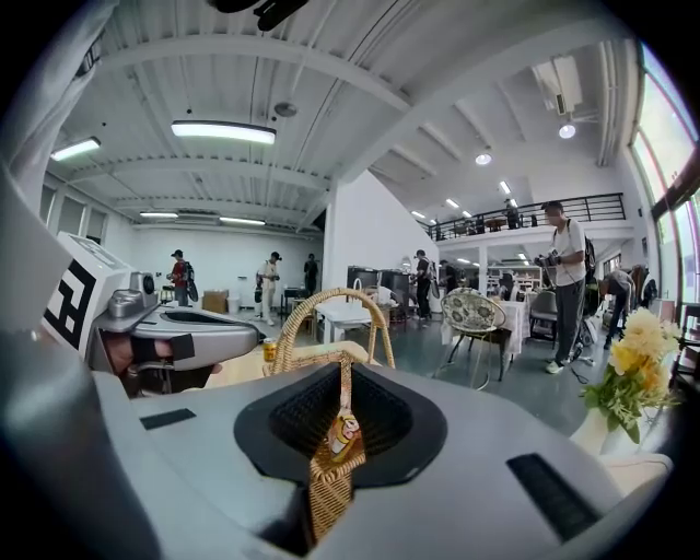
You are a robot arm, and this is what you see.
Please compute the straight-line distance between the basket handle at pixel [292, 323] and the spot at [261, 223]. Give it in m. The distance is about 4.61 metres.
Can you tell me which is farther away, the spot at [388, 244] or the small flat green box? This image doesn't seem to have a small flat green box in it.
